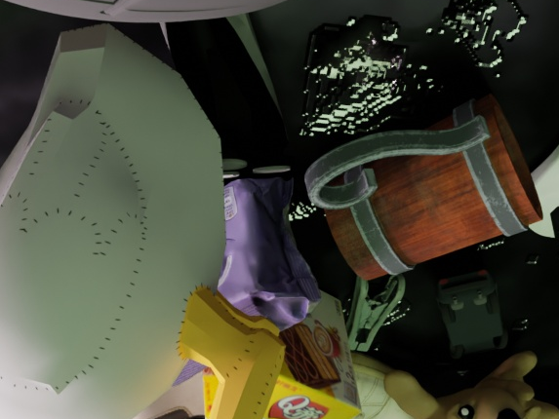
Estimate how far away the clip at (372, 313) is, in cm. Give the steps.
Opposite edges: (402, 274), (351, 349)
Actual span ≈ 6.5 cm
Span in pixels = √((402 - 351)² + (349 - 274)²) = 91 px
Focal length ≈ 900 px
Depth = focal length · actual span / span in pixels = 900 · 6.5 / 91 = 64.3 cm
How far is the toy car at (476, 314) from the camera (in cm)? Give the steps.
Opposite edges: (462, 274), (480, 351)
Actual span ≈ 5.7 cm
Span in pixels = √((480 - 462)² + (351 - 274)²) = 79 px
Depth = focal length · actual span / span in pixels = 900 · 5.7 / 79 = 64.9 cm
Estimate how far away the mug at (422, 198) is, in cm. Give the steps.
Opposite edges: (327, 224), (523, 156)
Actual span ≈ 12.0 cm
Span in pixels = √((523 - 327)² + (224 - 156)²) = 207 px
Depth = focal length · actual span / span in pixels = 900 · 12.0 / 207 = 52.2 cm
